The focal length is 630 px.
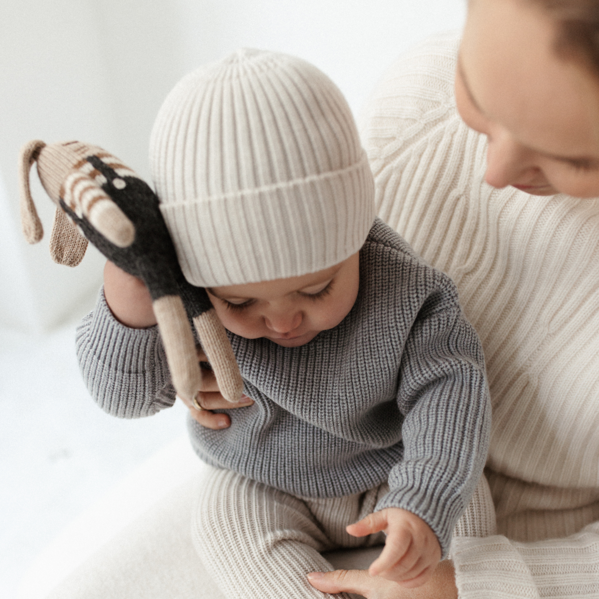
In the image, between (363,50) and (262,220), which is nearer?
(262,220)

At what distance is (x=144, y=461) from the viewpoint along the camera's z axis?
3.98 feet

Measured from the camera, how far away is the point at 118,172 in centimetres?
53

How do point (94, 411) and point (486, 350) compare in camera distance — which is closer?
point (486, 350)

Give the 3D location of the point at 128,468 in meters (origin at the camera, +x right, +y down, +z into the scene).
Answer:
(-0.33, 0.33, 1.24)

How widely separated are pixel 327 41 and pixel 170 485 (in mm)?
834

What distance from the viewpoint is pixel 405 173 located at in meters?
0.79

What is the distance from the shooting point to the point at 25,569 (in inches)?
42.2

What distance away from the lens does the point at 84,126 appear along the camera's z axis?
140cm

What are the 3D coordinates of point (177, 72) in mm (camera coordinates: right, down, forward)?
(-261, -486, 1354)

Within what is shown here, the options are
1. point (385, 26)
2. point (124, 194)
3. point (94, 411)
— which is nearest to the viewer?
point (124, 194)

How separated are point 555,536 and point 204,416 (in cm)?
47

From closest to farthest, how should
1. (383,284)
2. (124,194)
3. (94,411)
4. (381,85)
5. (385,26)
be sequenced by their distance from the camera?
1. (124,194)
2. (383,284)
3. (381,85)
4. (385,26)
5. (94,411)

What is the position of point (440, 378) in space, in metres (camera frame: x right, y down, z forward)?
(0.15, 0.09, 0.69)

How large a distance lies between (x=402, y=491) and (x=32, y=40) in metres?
1.09

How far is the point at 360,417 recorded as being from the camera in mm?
753

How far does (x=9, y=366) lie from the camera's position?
138cm

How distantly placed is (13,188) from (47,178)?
2.54 ft

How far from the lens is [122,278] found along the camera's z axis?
0.62 m

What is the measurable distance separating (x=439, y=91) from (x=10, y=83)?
83 cm

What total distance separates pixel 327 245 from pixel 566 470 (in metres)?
0.45

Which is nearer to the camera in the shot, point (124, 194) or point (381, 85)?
point (124, 194)

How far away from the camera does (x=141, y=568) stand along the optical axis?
0.78 meters
